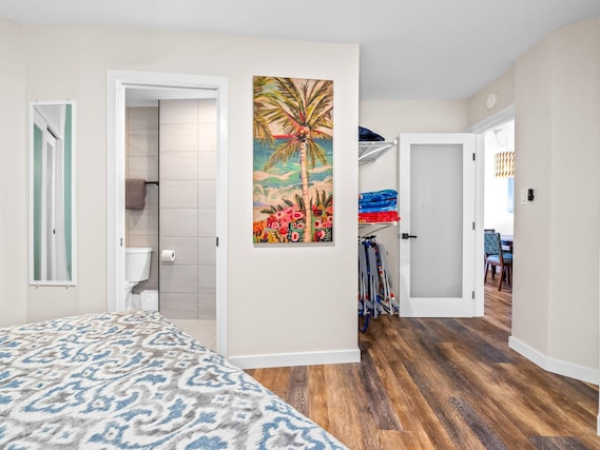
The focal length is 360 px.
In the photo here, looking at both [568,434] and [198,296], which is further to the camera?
[198,296]

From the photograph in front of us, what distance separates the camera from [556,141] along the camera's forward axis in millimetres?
2627

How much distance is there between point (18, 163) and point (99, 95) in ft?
2.45

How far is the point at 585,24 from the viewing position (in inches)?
99.2

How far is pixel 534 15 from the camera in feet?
7.95

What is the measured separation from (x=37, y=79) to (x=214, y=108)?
1.67 m

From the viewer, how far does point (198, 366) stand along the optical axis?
997mm

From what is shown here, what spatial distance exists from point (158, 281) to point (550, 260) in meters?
3.65

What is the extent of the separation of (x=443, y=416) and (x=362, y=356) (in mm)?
932

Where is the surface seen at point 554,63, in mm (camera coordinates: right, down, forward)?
(1854, -1178, 2641)

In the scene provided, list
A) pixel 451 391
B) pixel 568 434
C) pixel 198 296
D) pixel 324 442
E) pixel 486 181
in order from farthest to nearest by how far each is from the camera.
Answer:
pixel 486 181, pixel 198 296, pixel 451 391, pixel 568 434, pixel 324 442

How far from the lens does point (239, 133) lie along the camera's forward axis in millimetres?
2648

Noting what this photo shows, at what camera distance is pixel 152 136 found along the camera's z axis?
396cm

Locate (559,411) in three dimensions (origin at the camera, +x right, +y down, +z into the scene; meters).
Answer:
(1.50, 1.08, 2.09)

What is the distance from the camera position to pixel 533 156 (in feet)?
9.39

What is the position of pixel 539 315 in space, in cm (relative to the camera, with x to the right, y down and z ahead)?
(184, 70, 279)

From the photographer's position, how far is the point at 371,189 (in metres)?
4.22

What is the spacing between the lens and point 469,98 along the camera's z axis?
4161 millimetres

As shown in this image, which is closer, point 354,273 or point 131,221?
point 354,273

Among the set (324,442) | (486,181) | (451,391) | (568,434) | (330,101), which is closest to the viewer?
(324,442)

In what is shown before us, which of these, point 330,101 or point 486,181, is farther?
point 486,181

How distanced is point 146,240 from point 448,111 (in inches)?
150

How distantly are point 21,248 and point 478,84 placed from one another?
434 centimetres
